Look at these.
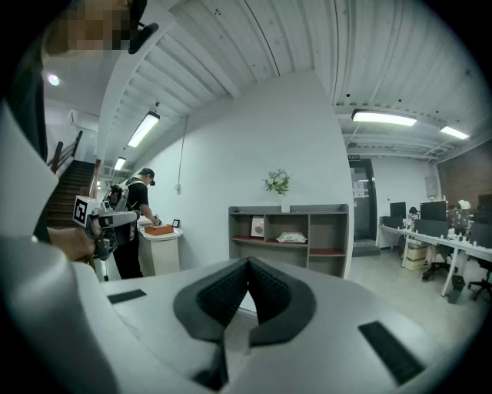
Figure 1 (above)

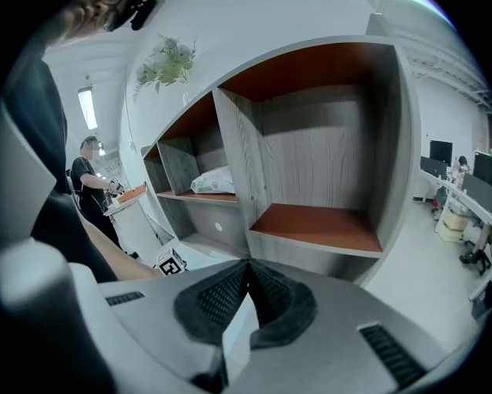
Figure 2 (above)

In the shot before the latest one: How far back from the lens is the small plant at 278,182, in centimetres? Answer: about 78.4 centimetres
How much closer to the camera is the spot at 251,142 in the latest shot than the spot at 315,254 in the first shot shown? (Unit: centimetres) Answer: 43.5 centimetres
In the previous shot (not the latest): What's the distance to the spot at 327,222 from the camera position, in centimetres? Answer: about 75.3 centimetres
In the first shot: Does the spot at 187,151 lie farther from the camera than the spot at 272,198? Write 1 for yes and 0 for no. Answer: 1
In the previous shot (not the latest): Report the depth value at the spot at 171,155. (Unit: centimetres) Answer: about 174.9 centimetres
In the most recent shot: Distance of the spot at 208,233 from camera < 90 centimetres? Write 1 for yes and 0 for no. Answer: 1
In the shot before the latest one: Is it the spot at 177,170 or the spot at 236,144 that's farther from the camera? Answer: the spot at 177,170
